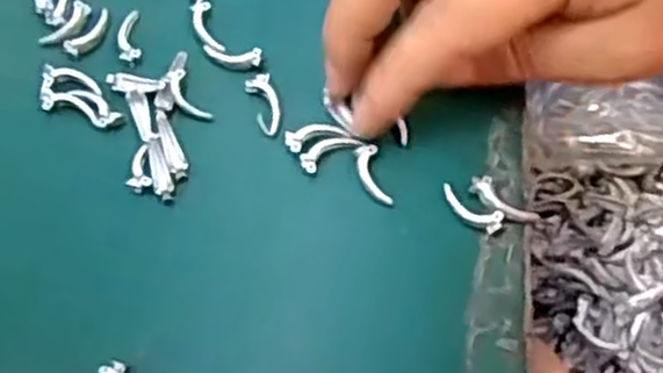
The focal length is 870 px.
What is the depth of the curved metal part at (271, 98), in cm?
27.5
